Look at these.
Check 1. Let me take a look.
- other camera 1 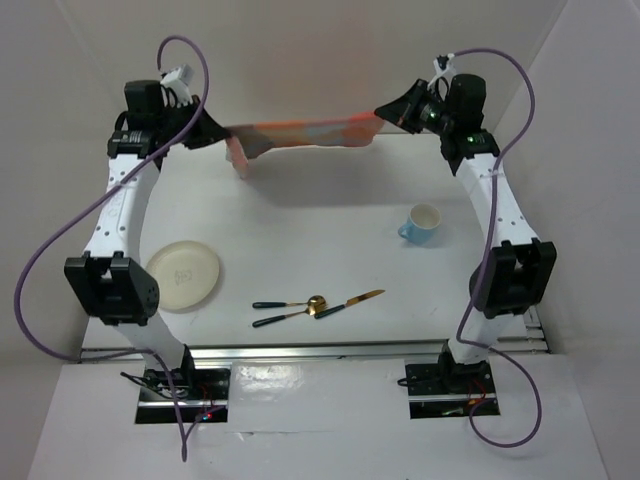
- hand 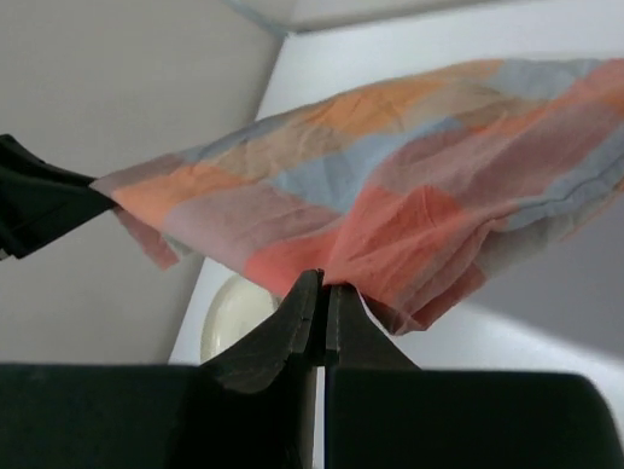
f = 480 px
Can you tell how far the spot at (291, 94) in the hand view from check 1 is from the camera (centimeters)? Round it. 83 cm
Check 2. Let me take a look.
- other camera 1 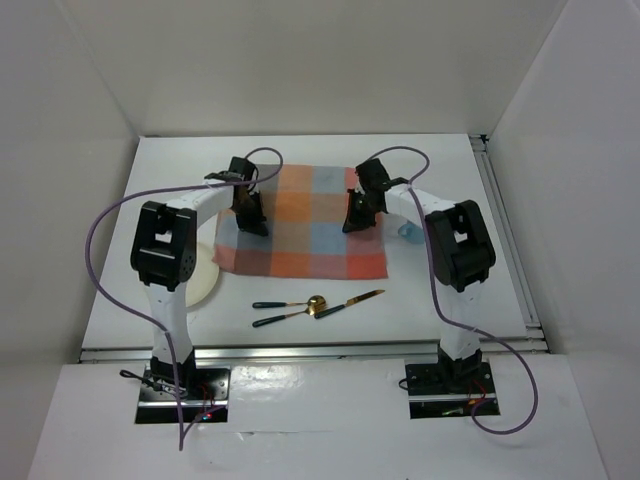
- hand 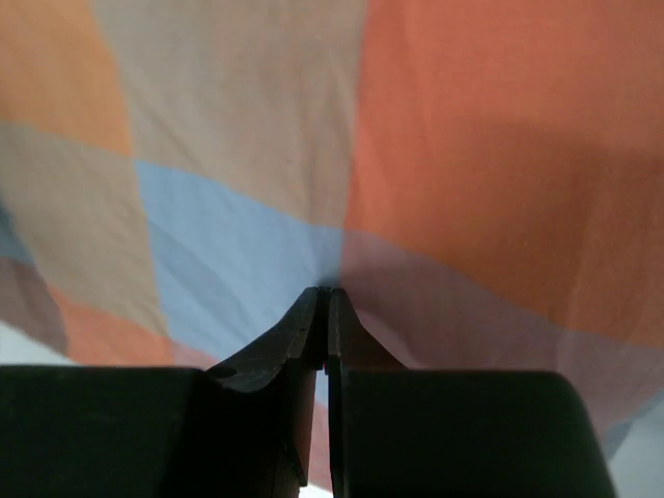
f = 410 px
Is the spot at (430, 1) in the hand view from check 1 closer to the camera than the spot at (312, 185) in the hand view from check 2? no
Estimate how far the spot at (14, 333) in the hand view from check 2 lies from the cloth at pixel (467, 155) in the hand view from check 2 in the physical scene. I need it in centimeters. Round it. 38 cm
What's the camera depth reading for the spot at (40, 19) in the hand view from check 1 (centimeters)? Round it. 70 cm
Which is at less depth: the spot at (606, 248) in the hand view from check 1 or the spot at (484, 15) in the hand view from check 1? the spot at (606, 248) in the hand view from check 1
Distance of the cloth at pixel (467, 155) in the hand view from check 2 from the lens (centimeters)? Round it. 11 cm
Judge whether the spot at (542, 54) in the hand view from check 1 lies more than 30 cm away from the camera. yes
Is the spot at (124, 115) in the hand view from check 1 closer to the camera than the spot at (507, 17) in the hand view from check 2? no
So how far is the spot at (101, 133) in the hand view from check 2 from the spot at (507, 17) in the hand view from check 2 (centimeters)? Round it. 16 cm
